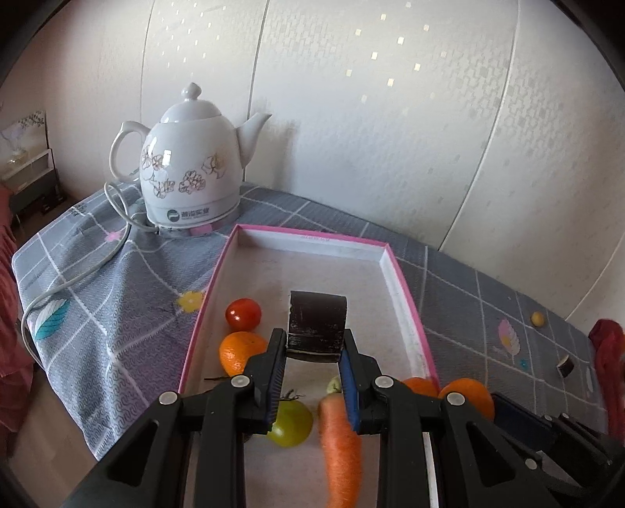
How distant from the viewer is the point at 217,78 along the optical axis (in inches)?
12.80

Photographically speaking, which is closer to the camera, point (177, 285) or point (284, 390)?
point (284, 390)

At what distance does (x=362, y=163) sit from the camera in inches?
13.68

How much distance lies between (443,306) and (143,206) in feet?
1.570

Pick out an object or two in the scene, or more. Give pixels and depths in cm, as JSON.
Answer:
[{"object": "carrot", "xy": [341, 449], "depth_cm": 12.1}, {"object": "white floral kettle", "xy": [191, 172], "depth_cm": 23.9}, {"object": "dark eggplant chunk", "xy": [316, 326], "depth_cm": 10.4}, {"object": "red tomato", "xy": [242, 313], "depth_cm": 19.2}, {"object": "green tomato", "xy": [291, 423], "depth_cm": 12.8}, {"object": "pink-rimmed tray", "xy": [406, 289], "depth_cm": 23.9}]

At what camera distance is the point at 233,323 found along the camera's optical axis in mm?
191

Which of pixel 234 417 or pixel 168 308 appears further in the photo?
pixel 168 308

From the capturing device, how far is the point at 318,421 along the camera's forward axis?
0.141 m

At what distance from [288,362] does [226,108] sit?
0.450 metres

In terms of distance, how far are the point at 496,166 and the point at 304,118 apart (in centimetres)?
31.7

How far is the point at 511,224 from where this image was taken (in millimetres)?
288

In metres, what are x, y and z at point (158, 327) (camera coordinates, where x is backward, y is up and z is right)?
(-0.181, -0.049, -0.137)

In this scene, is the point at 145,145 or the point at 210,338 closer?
the point at 210,338

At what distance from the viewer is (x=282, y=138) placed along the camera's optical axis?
37.0 centimetres

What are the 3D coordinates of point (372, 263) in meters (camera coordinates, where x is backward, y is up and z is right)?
(-0.303, 0.012, 0.081)

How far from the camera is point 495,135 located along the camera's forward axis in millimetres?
228

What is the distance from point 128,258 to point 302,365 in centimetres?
21.6

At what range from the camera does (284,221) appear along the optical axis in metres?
0.344
